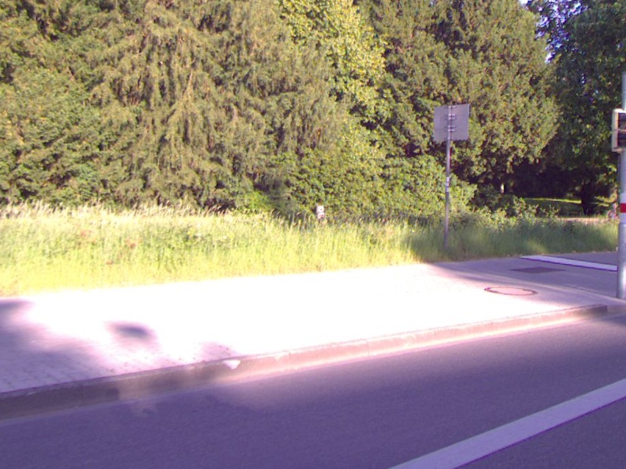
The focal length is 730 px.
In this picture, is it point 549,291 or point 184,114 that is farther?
point 184,114

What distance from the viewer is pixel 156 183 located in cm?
3022

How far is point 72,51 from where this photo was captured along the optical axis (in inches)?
1164

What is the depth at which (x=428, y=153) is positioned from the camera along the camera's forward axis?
121 feet

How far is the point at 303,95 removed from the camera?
30297 millimetres

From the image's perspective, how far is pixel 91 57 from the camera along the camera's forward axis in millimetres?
30235

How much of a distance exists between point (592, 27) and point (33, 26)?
34644 mm

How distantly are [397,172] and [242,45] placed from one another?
949cm

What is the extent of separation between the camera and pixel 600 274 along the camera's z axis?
1403 cm

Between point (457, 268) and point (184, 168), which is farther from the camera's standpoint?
point (184, 168)

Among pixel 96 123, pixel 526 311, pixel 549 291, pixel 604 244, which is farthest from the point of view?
pixel 96 123

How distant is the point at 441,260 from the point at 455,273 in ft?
7.28

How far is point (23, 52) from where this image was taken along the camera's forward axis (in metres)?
29.2

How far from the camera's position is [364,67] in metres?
35.1

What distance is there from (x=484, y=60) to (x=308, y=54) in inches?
432

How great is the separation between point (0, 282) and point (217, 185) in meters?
23.2

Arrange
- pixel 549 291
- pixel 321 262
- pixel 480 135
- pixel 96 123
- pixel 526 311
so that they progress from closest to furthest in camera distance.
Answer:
pixel 526 311
pixel 549 291
pixel 321 262
pixel 96 123
pixel 480 135

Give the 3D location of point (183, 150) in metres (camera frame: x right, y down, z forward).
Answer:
(-5.47, -3.46, 30.55)

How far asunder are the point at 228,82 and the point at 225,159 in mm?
4141

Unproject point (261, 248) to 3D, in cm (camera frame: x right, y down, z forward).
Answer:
(-94, 23, 1330)

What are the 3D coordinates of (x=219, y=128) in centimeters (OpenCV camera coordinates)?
(-407, -448, 3148)

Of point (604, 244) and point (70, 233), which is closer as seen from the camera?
point (70, 233)

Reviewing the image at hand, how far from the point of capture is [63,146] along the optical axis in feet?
89.2
